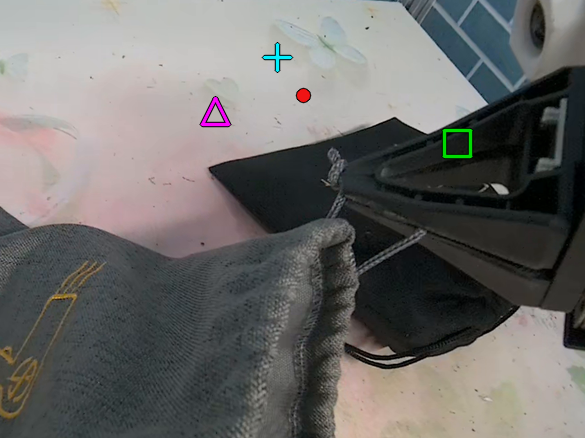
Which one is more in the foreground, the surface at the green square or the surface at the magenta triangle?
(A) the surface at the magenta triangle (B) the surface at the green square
B
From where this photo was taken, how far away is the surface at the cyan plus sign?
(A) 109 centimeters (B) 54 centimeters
B
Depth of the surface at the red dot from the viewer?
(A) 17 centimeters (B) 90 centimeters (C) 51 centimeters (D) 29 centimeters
C
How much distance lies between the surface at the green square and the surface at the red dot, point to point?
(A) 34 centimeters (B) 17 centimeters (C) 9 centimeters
A
